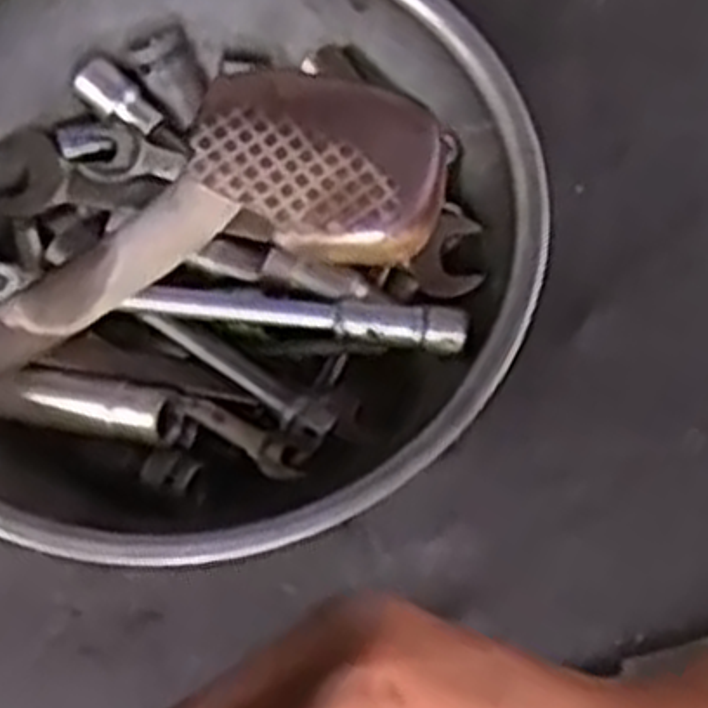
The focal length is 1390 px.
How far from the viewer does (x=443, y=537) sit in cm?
54.8

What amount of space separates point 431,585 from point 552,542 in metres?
0.051

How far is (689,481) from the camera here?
0.558 m

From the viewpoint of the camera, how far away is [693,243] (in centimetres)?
59.9

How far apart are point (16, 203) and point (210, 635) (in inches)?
7.65

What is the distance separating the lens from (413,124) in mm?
282

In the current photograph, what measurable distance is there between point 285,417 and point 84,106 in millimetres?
168

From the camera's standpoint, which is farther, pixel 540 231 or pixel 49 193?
pixel 49 193

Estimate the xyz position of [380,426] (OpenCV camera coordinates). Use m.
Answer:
(0.010, 0.027, 0.526)

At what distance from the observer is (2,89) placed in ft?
1.907

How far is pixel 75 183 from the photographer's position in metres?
0.571

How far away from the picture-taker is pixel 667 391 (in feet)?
1.891

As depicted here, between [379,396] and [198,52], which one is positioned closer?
[379,396]

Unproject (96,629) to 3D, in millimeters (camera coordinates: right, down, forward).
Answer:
(-101, 107, 546)

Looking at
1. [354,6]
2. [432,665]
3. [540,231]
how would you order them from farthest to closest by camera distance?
[354,6] → [540,231] → [432,665]

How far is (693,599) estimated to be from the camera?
0.538 metres

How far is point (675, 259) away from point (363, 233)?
350 mm

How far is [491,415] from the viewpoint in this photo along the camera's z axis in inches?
22.24

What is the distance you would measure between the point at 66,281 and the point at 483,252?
22.8 centimetres

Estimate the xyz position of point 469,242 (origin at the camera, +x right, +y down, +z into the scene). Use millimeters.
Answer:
(45, -44, 542)

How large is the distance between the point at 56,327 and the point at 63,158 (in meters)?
0.247

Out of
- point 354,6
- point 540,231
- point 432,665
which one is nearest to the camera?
point 432,665

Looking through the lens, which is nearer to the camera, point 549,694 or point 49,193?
point 549,694
